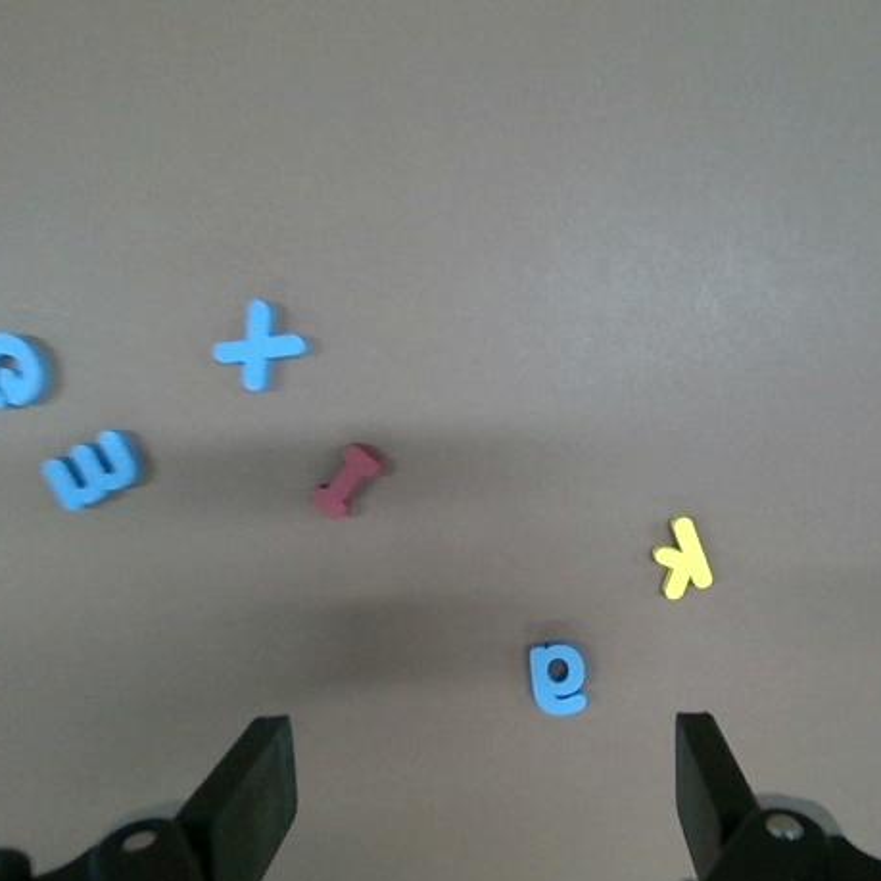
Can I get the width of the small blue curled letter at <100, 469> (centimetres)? About 2.3 cm.
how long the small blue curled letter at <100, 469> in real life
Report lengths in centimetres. About 4.1 cm.
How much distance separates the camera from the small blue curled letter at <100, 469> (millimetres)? About 317 mm.
